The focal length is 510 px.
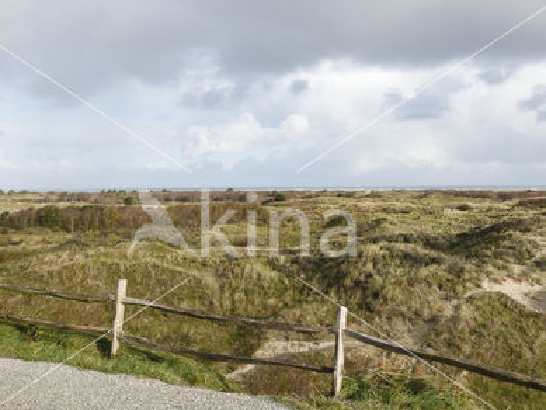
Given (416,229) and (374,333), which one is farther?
(416,229)

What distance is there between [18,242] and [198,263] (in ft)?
47.7

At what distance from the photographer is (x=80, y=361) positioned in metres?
8.68

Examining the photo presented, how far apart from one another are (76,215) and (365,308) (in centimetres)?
2647

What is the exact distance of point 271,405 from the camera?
6.71 metres

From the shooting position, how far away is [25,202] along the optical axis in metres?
55.7

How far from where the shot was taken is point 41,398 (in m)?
6.70

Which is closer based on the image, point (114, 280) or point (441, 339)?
point (441, 339)

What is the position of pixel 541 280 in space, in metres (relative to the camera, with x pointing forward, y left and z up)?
(15.83, -8.12, -2.31)

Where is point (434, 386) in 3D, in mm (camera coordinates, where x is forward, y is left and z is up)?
(7867, -2477, -2809)

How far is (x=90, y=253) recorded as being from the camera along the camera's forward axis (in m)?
20.2

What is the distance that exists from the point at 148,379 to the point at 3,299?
823 centimetres

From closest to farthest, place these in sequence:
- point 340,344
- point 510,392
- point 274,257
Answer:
1. point 340,344
2. point 510,392
3. point 274,257

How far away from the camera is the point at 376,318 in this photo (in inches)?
568

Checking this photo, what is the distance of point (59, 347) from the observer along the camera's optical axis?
32.0 feet

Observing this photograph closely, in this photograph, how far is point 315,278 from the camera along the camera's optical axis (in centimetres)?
1862

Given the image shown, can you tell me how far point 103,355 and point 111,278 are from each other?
9268 millimetres

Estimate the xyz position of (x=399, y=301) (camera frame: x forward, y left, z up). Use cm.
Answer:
(1505, -369, -284)

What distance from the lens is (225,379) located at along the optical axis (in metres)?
8.87

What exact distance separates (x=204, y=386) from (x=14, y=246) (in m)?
22.7

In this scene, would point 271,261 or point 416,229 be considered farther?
point 416,229

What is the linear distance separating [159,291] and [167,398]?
35.7ft

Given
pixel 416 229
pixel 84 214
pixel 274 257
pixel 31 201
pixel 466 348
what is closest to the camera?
pixel 466 348
